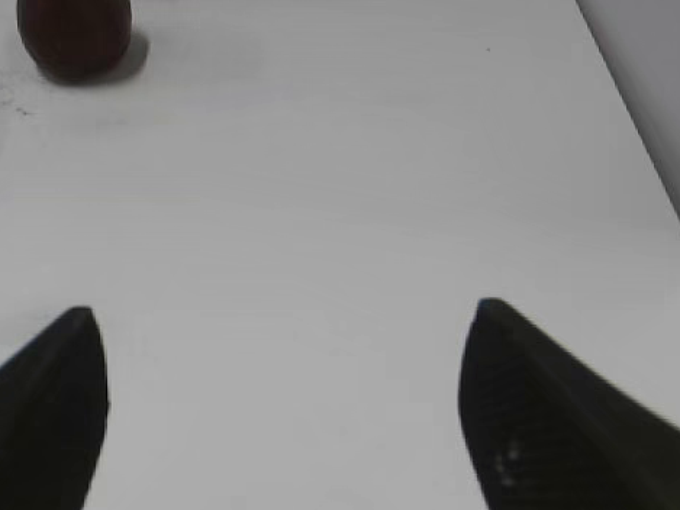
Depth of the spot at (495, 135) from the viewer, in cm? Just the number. 45.7
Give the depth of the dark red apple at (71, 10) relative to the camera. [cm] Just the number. 40.5
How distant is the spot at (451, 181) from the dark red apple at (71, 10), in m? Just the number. 0.247
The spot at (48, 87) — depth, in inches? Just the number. 17.4
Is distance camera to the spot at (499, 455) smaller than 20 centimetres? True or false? True
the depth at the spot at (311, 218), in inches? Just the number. 15.9
